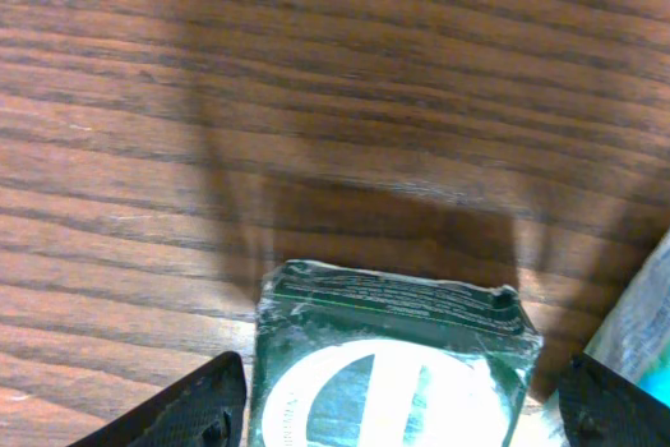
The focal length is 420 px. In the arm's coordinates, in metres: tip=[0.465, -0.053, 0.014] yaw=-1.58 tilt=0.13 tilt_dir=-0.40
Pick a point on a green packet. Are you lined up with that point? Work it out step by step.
Green packet: at (397, 355)
Spot straight below the gripper: (394, 377)
Error right in the image ≈ 0.000 m
Error up in the image ≈ 0.011 m
Image right, in the arm's axes = (cos(yaw), sin(yaw)) = (cos(-1.58), sin(-1.58)) = (-0.009, -1.000)
Image up, in the arm's axes = (-sin(yaw), cos(yaw)) = (1.000, -0.009)
Move = error right · image right + error up · image up = 0.000 · (-0.009, -1.000) + 0.011 · (1.000, -0.009) = (0.011, 0.000) m
Goal = tip + move = (0.465, -0.053) + (0.011, 0.000) = (0.476, -0.053) m
Distance to move = √(0.011² + 0.000²) = 0.011 m
Lined up (within 0.02 m)? 0.011 < 0.02, so yes
